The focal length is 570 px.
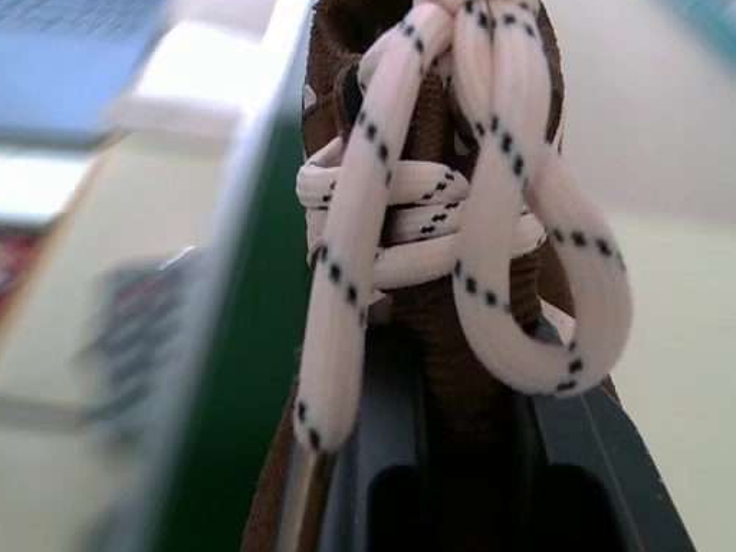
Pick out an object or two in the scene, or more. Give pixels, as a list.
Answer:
- loose lace (490, 212)

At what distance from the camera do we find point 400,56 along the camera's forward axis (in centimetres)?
6.3

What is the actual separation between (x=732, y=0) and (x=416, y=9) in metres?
0.36

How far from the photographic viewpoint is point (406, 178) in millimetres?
68

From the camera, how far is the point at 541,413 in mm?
61

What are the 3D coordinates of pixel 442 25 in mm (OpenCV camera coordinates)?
(9, -29, 65)

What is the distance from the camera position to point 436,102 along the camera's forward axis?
0.224 ft

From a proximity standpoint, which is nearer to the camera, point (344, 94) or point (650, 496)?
point (650, 496)

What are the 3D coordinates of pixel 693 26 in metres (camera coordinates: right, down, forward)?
(0.197, -0.152, 0.333)

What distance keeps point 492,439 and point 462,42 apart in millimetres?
46

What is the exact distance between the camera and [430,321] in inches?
2.58

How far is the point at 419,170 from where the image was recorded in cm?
6.8

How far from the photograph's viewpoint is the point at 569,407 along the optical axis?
62 millimetres

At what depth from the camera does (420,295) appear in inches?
2.60
